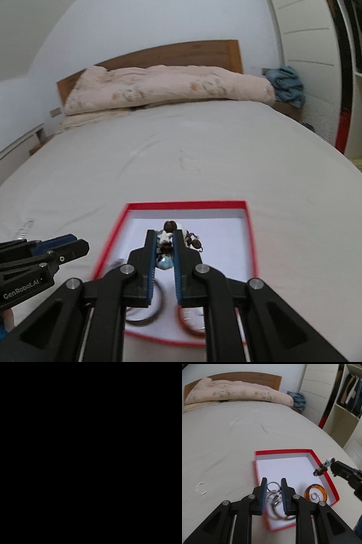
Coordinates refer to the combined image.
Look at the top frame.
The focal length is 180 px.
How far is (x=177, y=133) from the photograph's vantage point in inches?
25.76

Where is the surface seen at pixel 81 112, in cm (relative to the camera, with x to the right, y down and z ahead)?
(-78.8, -56.9, 119.7)

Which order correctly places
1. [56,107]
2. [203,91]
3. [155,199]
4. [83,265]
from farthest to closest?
[56,107], [203,91], [155,199], [83,265]

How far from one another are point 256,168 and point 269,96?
0.93 m

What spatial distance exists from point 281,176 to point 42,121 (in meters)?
2.36

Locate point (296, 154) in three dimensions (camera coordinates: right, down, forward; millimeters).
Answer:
(340, -80, 437)

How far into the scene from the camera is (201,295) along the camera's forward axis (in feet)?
0.20

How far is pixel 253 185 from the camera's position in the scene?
1.165ft

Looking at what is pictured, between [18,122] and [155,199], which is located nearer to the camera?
[155,199]

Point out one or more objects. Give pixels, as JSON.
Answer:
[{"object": "brown-and-white beaded bracelet", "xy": [170, 242]}]

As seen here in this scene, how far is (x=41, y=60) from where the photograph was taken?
1.12 metres

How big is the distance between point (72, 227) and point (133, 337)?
0.843 feet

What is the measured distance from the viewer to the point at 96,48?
46.82 inches

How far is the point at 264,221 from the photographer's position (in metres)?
0.27

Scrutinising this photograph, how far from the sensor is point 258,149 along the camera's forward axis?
0.48 metres

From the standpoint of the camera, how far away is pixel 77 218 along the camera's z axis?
33.4 centimetres

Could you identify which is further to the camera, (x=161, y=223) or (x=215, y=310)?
(x=161, y=223)

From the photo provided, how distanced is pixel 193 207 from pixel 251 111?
77.9 centimetres
